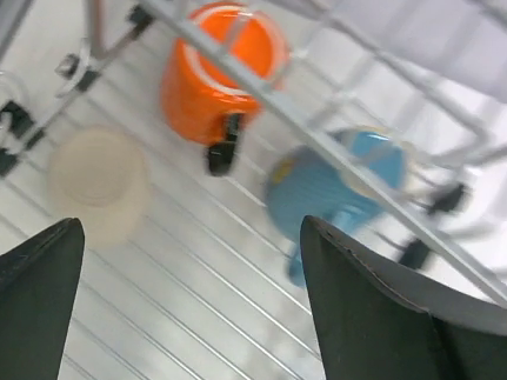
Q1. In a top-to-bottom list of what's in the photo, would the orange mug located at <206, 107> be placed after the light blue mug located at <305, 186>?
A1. no

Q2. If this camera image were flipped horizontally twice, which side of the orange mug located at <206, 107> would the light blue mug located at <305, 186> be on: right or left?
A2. right

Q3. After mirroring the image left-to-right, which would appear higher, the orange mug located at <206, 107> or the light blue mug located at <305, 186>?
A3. the orange mug

